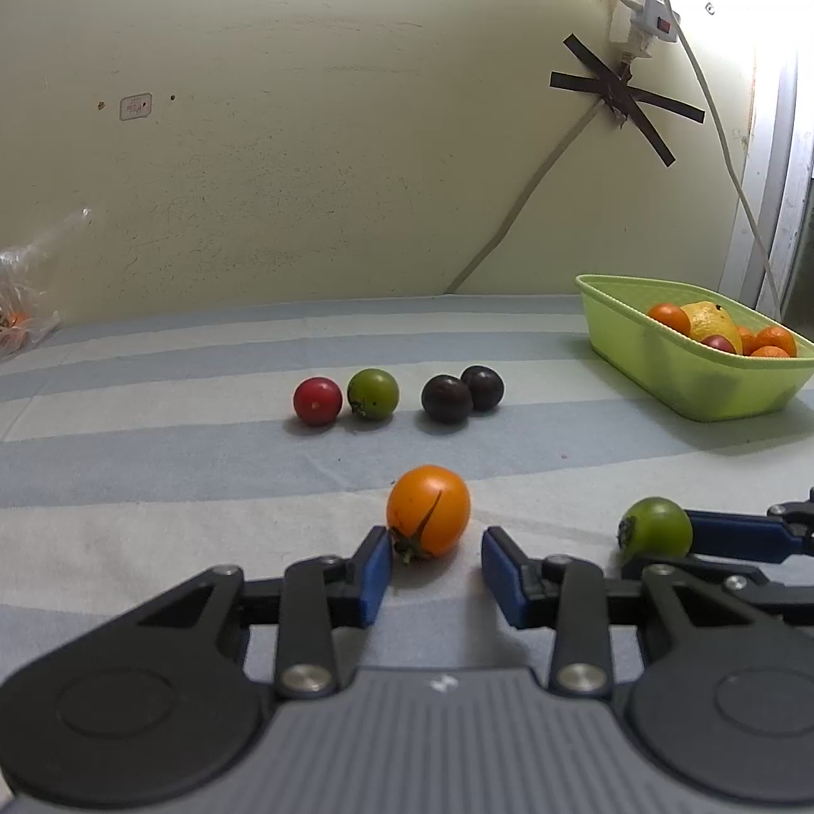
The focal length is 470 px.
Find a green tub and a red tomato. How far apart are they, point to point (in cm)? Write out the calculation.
Green tub: pixel (705, 382), depth ~ 24.8 cm
Red tomato: pixel (319, 397), depth ~ 22.8 cm
Offset in the image plane ~ 22.0 cm
Depth offset = 24.8 - 22.8 = 2.0 cm
Distance = sqrt(offset in the image plane**2 + depth offset**2) = sqrt(22.0**2 + 2.0**2) = 22.1 cm
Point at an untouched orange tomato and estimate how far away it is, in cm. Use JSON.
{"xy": [774, 334], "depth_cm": 30.0}
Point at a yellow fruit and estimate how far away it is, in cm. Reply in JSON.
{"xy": [708, 320], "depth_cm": 27.7}
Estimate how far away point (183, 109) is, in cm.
30.6
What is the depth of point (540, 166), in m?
0.442
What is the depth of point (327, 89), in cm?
34.1
